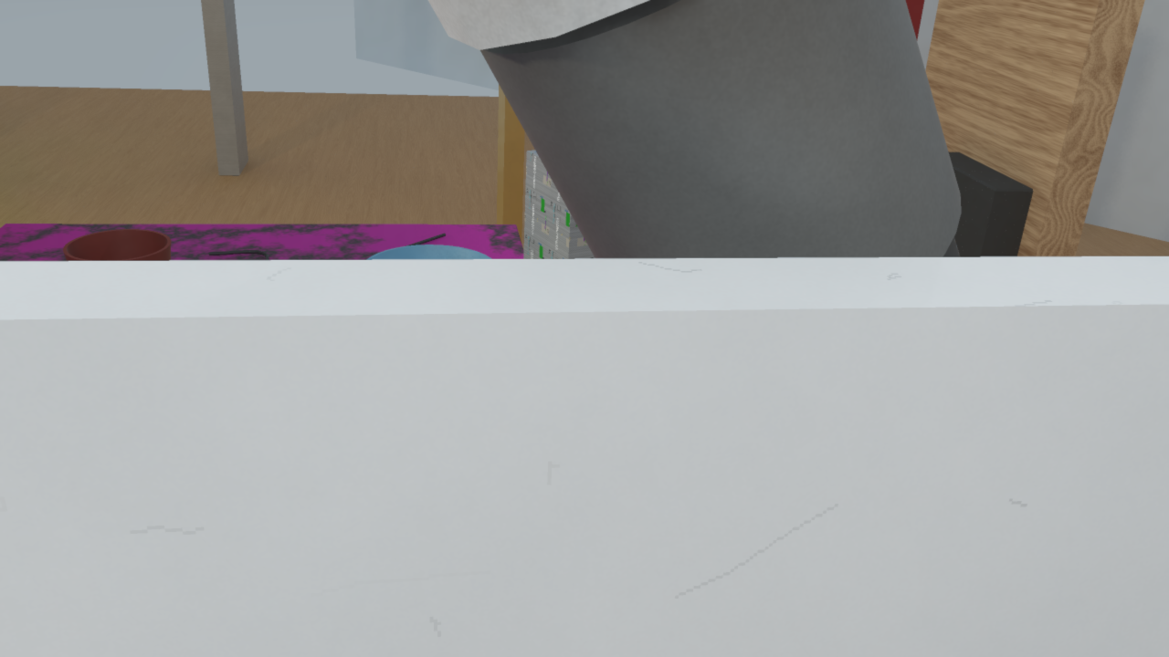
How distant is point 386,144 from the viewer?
427.5cm

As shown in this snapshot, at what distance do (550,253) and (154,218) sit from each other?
103.06 inches

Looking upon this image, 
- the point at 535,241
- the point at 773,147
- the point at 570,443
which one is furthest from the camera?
the point at 535,241

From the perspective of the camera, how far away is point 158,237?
942 mm

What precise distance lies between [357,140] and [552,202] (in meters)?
3.526

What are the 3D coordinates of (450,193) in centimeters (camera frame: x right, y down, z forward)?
(-49.9, -50.2, 364.8)

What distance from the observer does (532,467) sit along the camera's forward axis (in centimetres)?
13.7

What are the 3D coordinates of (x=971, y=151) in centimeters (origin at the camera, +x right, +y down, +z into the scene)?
(81.4, -37.2, 206.0)

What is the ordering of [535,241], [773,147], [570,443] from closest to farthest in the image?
[570,443], [773,147], [535,241]

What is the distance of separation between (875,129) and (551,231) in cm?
84.4

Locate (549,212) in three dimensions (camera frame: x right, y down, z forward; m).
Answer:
(-0.036, -0.119, 0.997)

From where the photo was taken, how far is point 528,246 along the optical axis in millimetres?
1051

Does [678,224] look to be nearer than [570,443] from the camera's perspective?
No

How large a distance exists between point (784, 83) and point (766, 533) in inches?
2.74

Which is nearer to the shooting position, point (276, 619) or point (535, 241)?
point (276, 619)

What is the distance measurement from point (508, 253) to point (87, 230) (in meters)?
0.540

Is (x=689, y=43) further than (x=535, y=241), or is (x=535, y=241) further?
(x=535, y=241)

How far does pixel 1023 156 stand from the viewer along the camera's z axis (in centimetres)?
188.2

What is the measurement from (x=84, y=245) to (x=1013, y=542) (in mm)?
945

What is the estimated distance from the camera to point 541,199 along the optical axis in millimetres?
1008

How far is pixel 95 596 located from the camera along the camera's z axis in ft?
0.441

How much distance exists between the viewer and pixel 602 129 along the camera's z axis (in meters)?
0.161

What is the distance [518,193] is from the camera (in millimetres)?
2645
